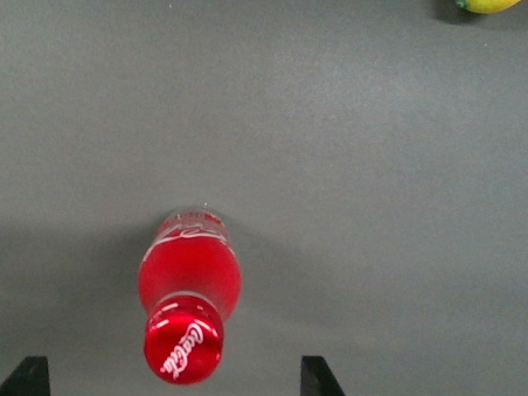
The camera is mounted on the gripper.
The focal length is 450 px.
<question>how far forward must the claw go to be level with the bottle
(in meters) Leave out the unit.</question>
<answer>0.041</answer>
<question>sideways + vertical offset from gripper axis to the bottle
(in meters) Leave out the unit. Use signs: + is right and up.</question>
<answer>0.005, 0.022</answer>
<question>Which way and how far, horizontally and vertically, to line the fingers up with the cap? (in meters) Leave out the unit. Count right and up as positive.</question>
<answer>0.005, 0.009</answer>
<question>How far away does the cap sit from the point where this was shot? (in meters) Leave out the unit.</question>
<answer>0.150</answer>
